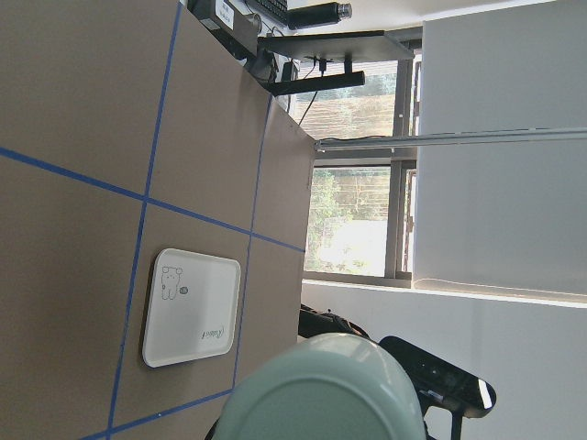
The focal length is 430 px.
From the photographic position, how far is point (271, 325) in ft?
4.18

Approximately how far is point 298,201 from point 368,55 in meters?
0.50

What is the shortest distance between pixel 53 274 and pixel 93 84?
0.972 ft

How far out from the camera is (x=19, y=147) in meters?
0.56

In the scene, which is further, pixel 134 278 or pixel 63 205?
pixel 134 278

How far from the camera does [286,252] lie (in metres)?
1.35

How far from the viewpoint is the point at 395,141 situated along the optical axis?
1.45 metres

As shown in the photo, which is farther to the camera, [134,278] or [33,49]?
[134,278]

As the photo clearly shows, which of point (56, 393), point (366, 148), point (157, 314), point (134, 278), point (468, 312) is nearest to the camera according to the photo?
point (56, 393)

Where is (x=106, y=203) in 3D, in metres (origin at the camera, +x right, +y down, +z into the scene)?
(-0.305, -0.031, 0.696)

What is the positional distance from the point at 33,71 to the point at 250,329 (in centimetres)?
80.1

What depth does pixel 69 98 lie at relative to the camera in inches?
24.62

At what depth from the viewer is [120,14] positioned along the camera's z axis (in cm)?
70.6

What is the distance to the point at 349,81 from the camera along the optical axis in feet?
4.12

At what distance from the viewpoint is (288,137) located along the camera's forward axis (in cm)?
133.8

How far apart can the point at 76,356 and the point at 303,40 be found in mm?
857

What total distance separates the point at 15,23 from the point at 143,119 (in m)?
0.25

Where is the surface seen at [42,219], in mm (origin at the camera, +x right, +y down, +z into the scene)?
(-350, -3, 594)

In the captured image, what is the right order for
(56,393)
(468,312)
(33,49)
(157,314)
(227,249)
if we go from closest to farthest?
(33,49) < (56,393) < (157,314) < (227,249) < (468,312)

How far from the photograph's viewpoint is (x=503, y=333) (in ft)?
6.52

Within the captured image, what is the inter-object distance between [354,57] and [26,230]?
953 mm

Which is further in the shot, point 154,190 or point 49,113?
point 154,190

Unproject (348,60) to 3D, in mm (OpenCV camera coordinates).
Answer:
(158, -466, 1231)
